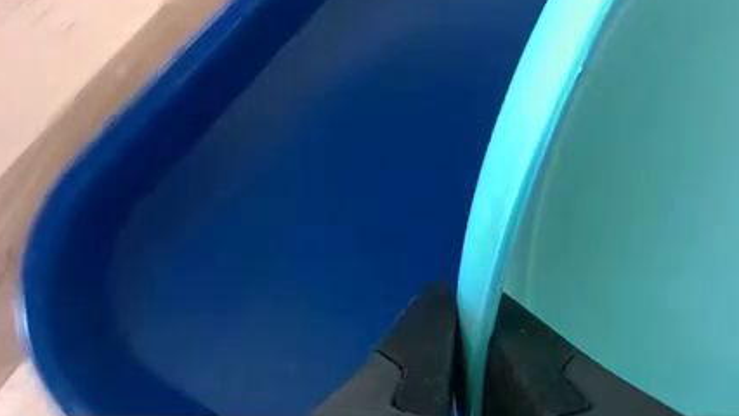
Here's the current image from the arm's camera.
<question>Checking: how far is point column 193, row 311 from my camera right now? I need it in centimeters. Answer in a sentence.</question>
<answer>Point column 193, row 311 has a depth from the camera of 21 centimeters.</answer>
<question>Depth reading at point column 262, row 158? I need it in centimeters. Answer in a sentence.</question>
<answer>The z-distance from the camera to point column 262, row 158 is 22 centimeters.</answer>
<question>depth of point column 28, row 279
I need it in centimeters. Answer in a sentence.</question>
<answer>The distance between the lens and point column 28, row 279 is 18 centimeters.</answer>
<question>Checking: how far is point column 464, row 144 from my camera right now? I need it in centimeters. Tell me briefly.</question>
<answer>Point column 464, row 144 is at a depth of 24 centimeters.</answer>
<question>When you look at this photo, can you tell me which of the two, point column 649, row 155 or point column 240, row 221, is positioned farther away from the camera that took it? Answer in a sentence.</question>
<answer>Between point column 649, row 155 and point column 240, row 221, the more distant from the lens is point column 240, row 221.</answer>
